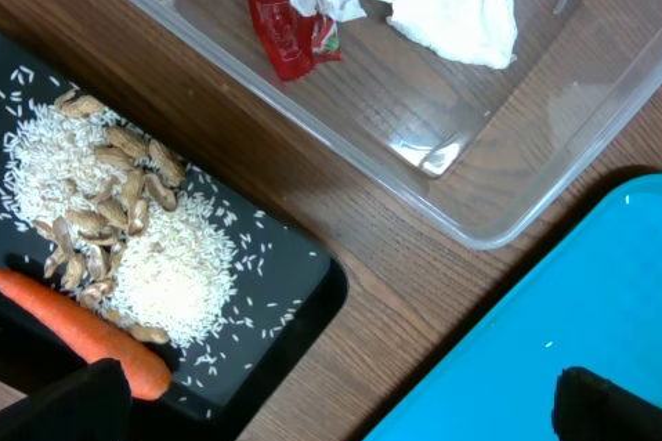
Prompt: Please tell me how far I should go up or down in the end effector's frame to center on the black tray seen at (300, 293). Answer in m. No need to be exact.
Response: down: 0.11m

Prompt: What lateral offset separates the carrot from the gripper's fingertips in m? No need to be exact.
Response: left: 0.17m

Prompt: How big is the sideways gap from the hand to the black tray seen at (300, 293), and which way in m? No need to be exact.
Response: left: 0.03m

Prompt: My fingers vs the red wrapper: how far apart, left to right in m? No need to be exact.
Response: left: 0.03m

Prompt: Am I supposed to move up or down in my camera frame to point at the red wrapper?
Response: up

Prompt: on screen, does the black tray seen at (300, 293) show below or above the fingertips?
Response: above

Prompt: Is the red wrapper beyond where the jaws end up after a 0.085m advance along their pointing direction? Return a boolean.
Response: true

